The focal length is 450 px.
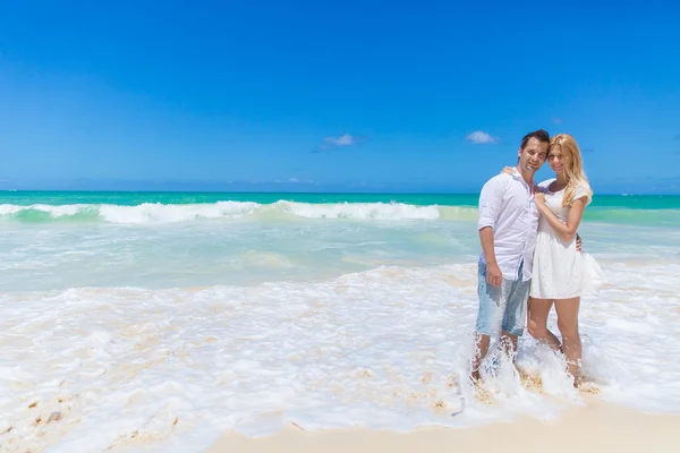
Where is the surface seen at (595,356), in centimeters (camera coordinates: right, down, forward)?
(226, 115, 396)

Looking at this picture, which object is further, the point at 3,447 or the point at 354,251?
the point at 354,251

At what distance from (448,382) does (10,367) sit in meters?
3.93

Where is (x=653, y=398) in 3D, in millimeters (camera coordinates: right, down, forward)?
(2560, 1403, 3656)

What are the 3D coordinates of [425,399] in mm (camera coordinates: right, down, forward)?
(699, 1412, 3656)

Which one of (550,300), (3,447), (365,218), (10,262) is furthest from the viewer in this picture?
(365,218)

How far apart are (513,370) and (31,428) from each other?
3655mm

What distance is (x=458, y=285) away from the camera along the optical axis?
7.91 m

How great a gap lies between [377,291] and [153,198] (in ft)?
172

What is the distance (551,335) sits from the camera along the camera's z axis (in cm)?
378

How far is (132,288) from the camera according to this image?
749 cm

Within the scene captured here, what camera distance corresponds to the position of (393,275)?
8.65m

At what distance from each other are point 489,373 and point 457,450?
896 mm

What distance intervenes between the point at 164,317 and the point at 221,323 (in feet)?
2.56

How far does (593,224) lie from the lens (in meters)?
25.0

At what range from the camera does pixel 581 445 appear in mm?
3004

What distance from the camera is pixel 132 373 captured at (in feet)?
13.4

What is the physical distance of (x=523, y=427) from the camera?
322cm

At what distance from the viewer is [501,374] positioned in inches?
145

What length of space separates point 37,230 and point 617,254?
2047cm

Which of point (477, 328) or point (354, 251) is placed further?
point (354, 251)

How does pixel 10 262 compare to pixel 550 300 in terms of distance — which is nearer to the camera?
pixel 550 300

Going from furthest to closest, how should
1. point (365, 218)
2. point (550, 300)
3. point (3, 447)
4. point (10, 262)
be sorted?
point (365, 218) > point (10, 262) > point (550, 300) > point (3, 447)
